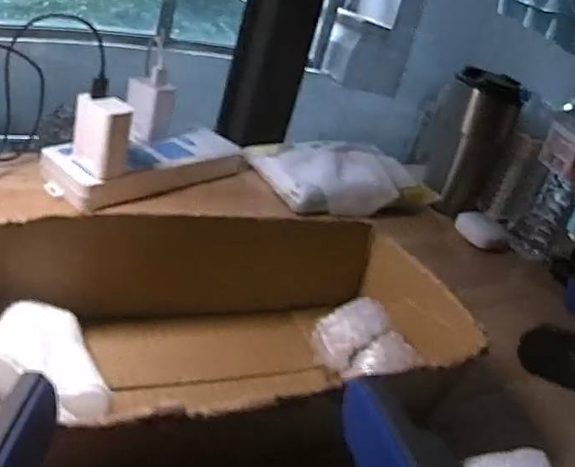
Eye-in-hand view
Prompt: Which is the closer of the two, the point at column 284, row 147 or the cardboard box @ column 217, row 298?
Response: The cardboard box @ column 217, row 298

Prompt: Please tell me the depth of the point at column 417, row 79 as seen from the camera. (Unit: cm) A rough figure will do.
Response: ~241 centimeters

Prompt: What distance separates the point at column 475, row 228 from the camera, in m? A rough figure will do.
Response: ~0.54 meters

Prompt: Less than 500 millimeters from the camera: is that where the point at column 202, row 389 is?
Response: Yes

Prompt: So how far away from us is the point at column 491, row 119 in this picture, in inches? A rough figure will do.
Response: ~21 inches

